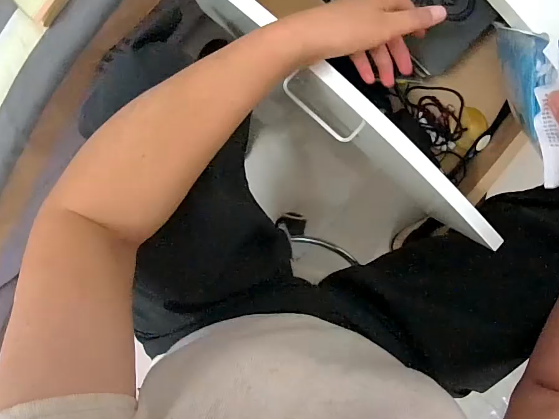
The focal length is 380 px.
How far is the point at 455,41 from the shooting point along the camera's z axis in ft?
1.197

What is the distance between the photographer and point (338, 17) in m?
0.254

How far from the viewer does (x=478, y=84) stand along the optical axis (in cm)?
43.2

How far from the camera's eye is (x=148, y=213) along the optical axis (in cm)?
27.2

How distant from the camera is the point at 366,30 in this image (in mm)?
257

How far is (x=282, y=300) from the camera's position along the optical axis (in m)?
0.492

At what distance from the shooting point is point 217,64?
0.252 m

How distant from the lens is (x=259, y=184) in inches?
30.52

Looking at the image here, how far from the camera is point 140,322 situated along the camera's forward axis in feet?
1.257
